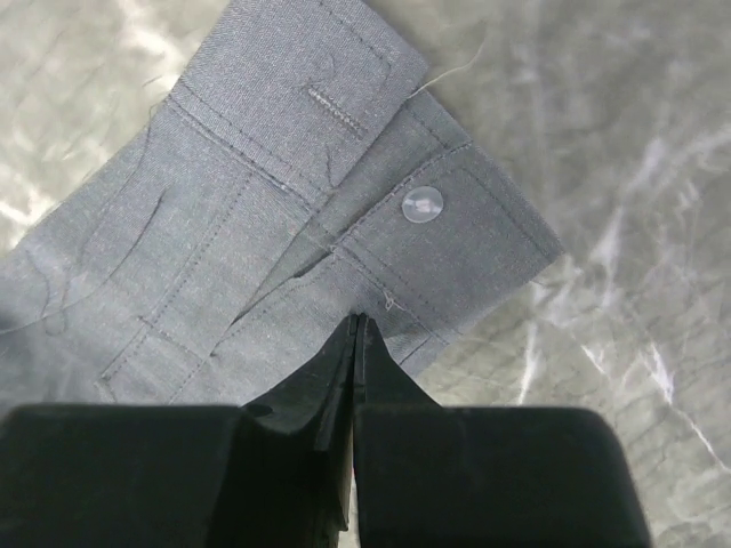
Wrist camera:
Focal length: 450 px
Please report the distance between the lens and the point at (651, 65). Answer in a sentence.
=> Along the camera's viewing axis, the point at (651, 65) is 0.119 m out.
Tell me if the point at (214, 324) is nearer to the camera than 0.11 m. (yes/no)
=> no
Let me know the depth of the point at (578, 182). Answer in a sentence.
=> The range from the camera to the point at (578, 182) is 0.132 m.
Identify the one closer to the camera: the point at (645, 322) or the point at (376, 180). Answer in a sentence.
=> Of the point at (645, 322) and the point at (376, 180), nearest the camera position is the point at (376, 180).
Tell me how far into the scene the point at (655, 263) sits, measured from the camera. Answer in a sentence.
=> The depth of the point at (655, 263) is 0.144 m.
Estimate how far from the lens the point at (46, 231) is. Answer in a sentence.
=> Relative to the camera, the point at (46, 231) sits at a depth of 0.133 m.
